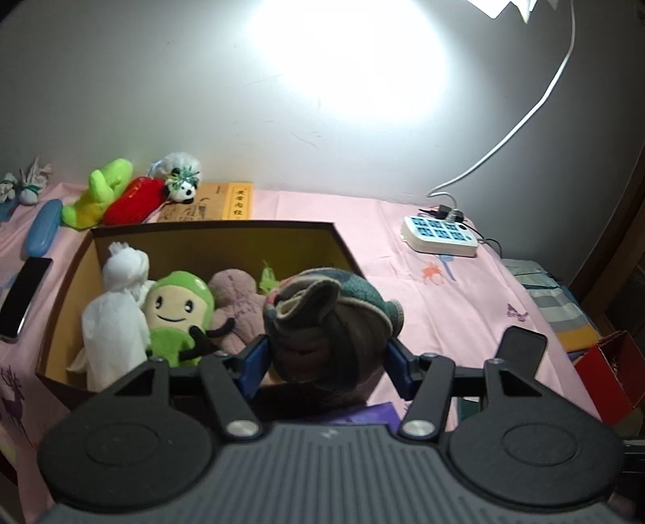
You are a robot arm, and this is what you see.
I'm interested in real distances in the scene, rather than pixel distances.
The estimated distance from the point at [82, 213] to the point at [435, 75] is 0.803m.
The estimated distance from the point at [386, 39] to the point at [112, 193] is 0.643m.
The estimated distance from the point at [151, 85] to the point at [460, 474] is 0.710m.
